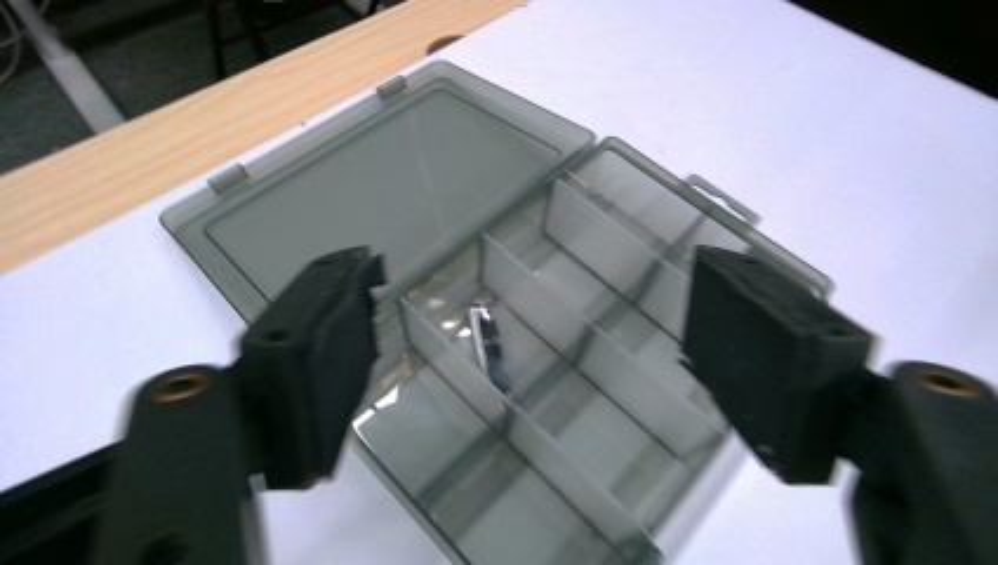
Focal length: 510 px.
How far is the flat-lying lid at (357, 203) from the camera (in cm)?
28.0
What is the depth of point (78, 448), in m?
0.208
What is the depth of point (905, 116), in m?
0.365
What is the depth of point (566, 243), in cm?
27.3
